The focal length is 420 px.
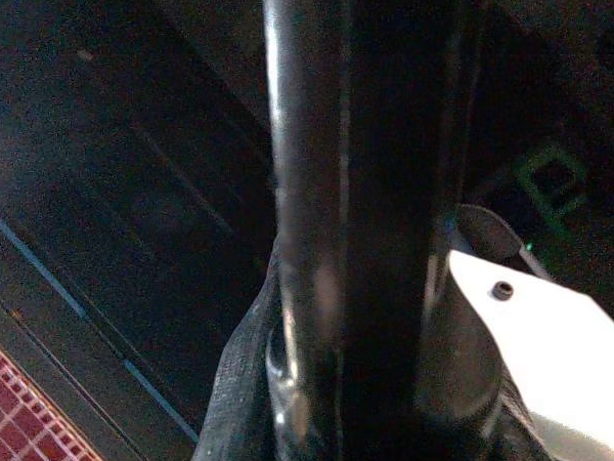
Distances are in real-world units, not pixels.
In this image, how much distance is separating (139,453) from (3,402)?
21.2cm

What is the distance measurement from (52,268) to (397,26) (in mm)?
824

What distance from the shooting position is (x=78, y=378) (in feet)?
2.12

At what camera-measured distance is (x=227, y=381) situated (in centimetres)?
6.3

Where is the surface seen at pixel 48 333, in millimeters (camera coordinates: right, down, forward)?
(-408, 163, 663)

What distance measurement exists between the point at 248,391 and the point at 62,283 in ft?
2.58

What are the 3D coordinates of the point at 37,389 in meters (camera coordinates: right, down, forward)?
(-0.395, 0.233, 0.615)

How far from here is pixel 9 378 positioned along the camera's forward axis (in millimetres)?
615

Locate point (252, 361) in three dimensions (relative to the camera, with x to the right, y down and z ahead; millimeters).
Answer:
(-8, 20, 64)

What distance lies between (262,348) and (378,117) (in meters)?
0.04

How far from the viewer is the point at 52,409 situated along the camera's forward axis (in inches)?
24.02

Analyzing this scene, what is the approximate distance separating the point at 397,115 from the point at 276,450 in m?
0.05

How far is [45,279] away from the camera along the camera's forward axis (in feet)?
2.35

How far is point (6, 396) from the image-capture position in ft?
2.03

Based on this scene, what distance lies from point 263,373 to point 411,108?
1.70 inches

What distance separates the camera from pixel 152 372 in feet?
2.33

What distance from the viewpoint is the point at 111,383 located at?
66.5 centimetres

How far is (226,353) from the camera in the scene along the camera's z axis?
2.63 inches
